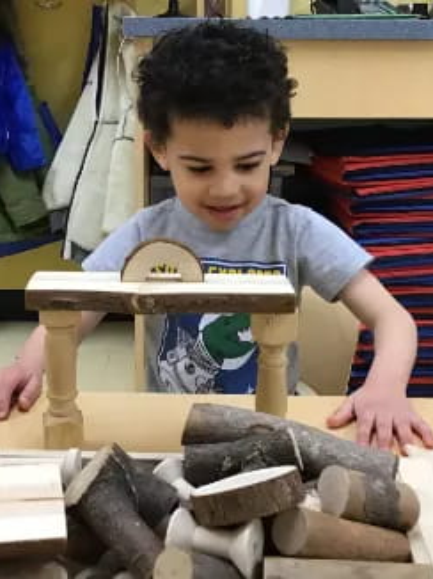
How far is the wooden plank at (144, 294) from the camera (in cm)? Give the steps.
Edge pixels: (24, 290), (296, 296)
Real span ≈ 22.9 cm
Apparent span = √((296 − 24)² + (296 − 290)²) = 272 px
Focal length ≈ 830 px
Distance from the camera = focal length × real span ÷ apparent span = 830 × 22.9 ÷ 272 = 69.9 cm
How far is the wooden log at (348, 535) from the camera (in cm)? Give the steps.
Edge pixels: (270, 530), (408, 539)
Real span ≈ 8.9 cm
Apparent span = √((408 − 270)² + (539 − 530)²) = 138 px
Distance from the camera = focal length × real span ÷ apparent span = 830 × 8.9 ÷ 138 = 53.5 cm
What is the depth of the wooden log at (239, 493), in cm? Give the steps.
Edge pixels: (192, 512), (302, 481)
Real span ≈ 7.2 cm
Apparent span = √((302 − 192)² + (512 − 481)²) = 114 px
Distance from the camera = focal length × real span ÷ apparent span = 830 × 7.2 ÷ 114 = 52.4 cm
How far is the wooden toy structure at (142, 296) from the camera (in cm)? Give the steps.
Edge pixels: (27, 306), (297, 306)
Real span ≈ 23.6 cm
Apparent span = 297 − 27 = 270 px
Distance from the camera = focal length × real span ÷ apparent span = 830 × 23.6 ÷ 270 = 72.5 cm
